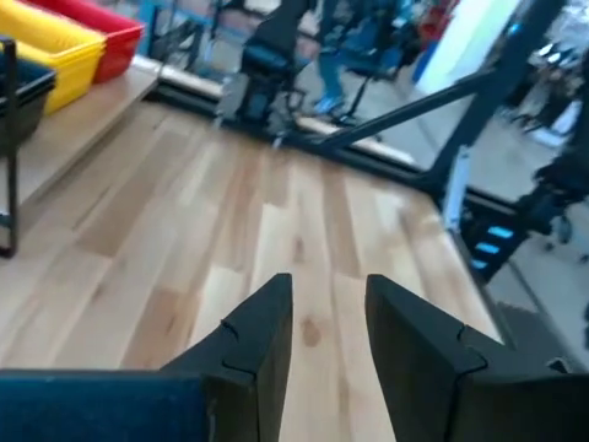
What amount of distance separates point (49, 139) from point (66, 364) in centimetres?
23.9

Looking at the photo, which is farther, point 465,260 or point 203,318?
point 465,260

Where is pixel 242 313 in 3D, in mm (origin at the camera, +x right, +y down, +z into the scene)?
(-10, 18, 79)

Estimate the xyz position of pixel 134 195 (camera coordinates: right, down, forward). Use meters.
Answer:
(-0.183, -0.029, 0.455)

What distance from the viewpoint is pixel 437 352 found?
6.5 cm

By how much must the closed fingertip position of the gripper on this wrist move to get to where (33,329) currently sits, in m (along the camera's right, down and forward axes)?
(-0.204, 0.060, 0.184)

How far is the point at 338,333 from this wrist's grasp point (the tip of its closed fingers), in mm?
302

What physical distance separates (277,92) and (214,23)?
117.3cm

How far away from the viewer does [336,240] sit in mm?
528

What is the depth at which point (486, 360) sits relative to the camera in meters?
0.06

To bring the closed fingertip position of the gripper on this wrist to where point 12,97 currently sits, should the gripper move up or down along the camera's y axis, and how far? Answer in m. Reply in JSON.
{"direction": "up", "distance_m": 0.103}

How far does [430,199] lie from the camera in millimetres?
746

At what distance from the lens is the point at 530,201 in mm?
816

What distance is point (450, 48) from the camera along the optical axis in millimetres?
3715

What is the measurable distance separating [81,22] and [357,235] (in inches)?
19.11

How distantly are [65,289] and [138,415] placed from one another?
13.59 inches

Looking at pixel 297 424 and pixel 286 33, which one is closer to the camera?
pixel 297 424

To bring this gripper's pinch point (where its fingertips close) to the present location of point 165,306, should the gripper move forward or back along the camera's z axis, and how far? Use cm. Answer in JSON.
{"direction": "forward", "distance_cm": 24.1}

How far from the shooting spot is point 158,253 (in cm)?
39.7

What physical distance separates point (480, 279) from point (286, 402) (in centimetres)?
38.5

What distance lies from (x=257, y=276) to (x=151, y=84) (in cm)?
37.3

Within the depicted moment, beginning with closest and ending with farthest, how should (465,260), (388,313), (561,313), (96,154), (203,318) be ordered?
(388,313) < (203,318) < (96,154) < (465,260) < (561,313)

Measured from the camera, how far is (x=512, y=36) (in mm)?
605

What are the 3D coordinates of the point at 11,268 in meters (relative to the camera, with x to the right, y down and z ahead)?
(-0.233, 0.039, 0.327)

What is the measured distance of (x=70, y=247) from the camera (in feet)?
1.20

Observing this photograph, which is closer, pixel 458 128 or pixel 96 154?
pixel 96 154

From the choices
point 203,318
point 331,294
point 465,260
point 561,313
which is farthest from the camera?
point 561,313
